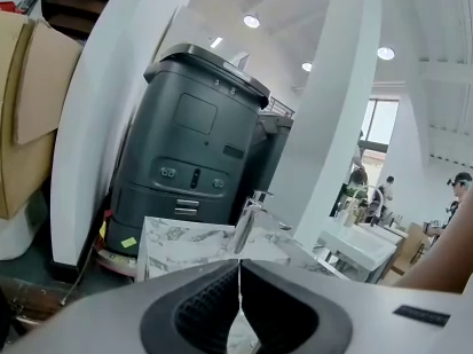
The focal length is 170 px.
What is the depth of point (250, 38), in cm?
443.3
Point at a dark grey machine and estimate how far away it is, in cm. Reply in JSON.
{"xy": [192, 148], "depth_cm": 67.0}
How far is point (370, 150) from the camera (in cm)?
481.2
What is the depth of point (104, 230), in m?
0.63
